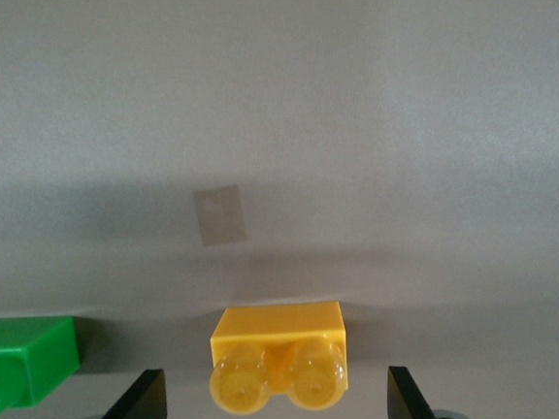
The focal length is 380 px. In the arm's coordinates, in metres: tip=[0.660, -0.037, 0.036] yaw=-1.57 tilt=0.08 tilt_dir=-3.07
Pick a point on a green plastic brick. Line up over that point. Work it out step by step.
Green plastic brick: pixel (27, 363)
Spot straight below the gripper: (279, 367)
Error right in the picture: about -0.117 m
Error up in the picture: about 0.002 m
Picture right, in the arm's axes = (cos(yaw), sin(yaw)) = (cos(-1.57), sin(-1.57)) = (0.001, -1.000)
Picture up, in the arm's axes = (-sin(yaw), cos(yaw)) = (1.000, 0.001)
Move = error right * picture right + error up * picture up = -0.117 * (0.001, -1.000) + 0.002 * (1.000, 0.001) = (0.002, 0.117) m
New position = tip + move = (0.660, -0.037) + (0.002, 0.117) = (0.662, 0.080) m
Length of the move = sqrt(0.002^2 + 0.117^2) = 0.117 m
Already lined up (within 0.02 m)? 0.117 >= 0.02, so no
